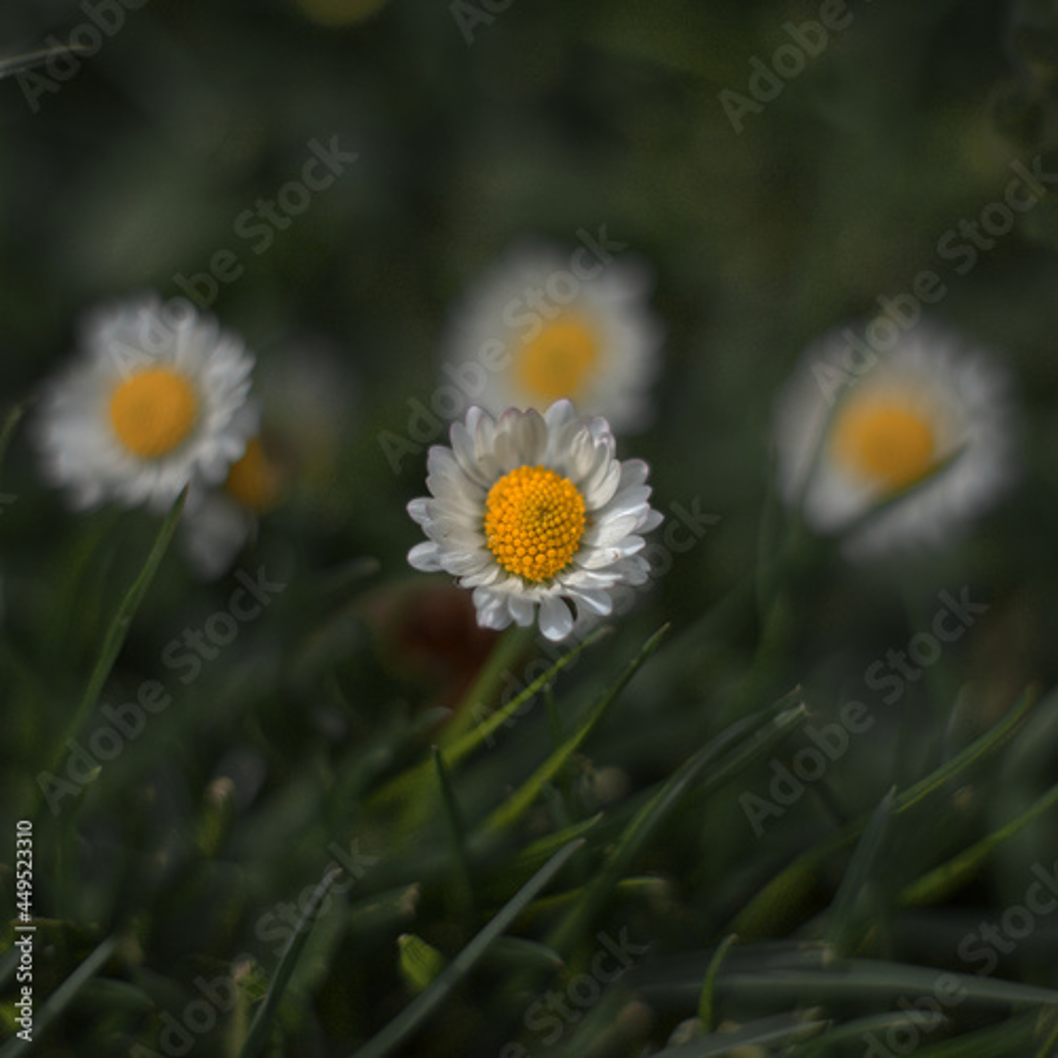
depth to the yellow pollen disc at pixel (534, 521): 14.1 cm
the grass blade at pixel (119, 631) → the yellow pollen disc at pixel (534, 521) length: 3.4 cm
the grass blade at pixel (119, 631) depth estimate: 14.5 cm
